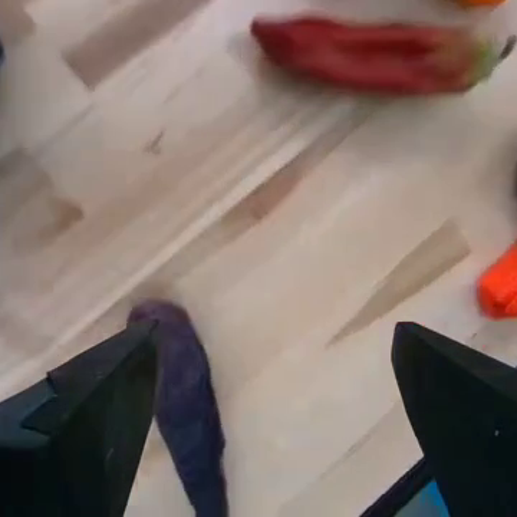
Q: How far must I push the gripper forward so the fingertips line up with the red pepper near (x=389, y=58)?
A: I'd say 15.5 cm.
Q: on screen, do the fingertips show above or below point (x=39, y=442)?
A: The fingertips appear above point (x=39, y=442) in the photo.
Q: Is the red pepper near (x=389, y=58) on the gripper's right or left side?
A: Right, I think.
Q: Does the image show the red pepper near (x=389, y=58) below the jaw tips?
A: No.
